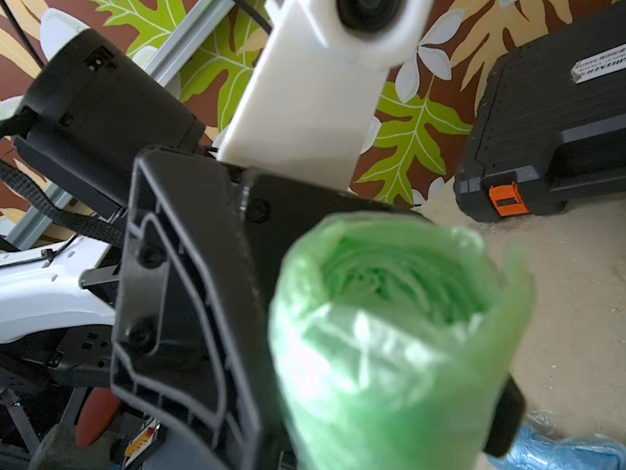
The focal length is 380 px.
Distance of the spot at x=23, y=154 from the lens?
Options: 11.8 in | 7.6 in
7.6 in
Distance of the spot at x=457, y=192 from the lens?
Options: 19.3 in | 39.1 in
19.3 in
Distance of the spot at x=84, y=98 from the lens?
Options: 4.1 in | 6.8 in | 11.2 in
6.8 in
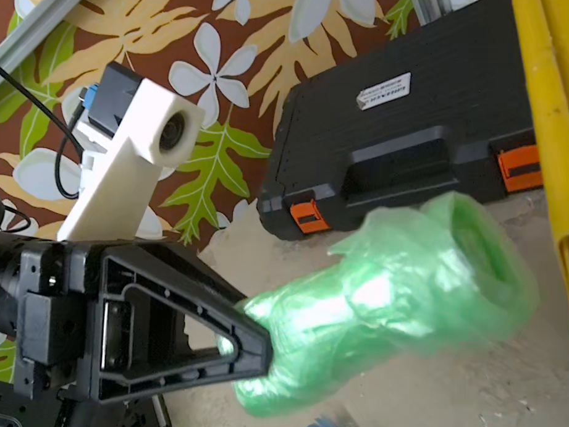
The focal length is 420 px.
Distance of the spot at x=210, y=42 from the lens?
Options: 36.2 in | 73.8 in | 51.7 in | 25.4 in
25.4 in
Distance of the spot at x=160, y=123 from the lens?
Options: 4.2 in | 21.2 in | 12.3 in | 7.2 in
7.2 in
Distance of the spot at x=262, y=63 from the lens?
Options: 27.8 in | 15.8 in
27.8 in
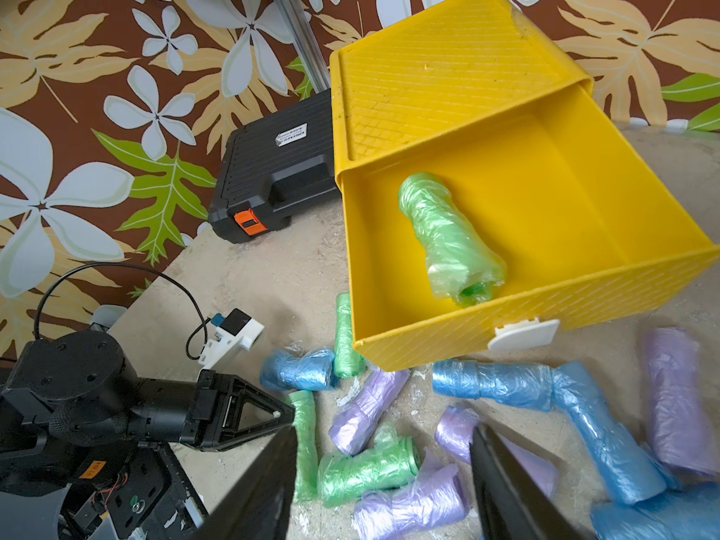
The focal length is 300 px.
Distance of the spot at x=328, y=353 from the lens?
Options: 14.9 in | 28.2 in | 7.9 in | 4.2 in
14.9 in
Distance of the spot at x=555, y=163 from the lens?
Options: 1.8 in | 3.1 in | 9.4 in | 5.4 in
9.4 in
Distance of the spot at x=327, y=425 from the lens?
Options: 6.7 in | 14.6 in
14.6 in
